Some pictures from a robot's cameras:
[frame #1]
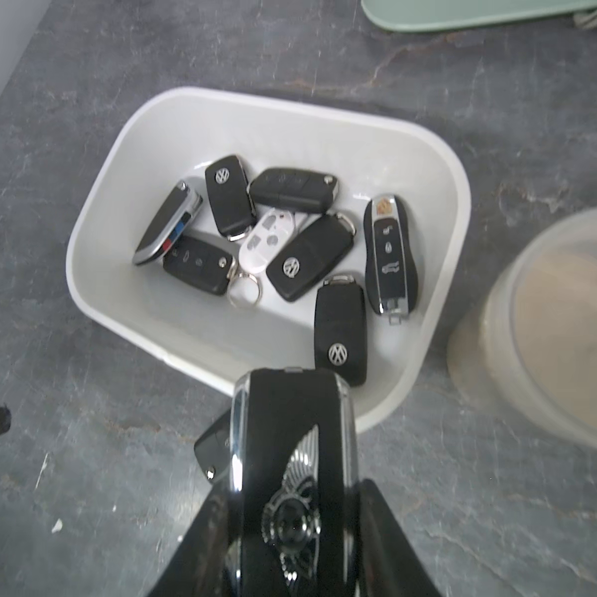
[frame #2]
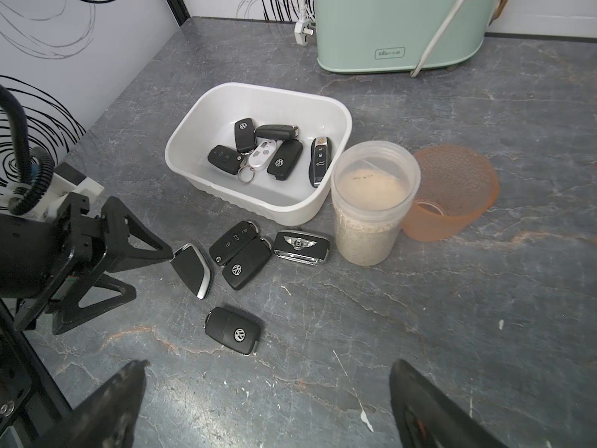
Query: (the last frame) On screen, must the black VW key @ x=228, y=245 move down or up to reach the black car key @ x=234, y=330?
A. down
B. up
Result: A
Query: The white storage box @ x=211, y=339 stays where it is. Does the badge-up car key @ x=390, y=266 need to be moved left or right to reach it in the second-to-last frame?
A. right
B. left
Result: B
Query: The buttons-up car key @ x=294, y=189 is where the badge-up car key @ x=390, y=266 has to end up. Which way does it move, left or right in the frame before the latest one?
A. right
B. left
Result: B
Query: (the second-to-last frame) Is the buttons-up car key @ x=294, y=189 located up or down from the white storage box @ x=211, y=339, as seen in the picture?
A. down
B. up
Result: B
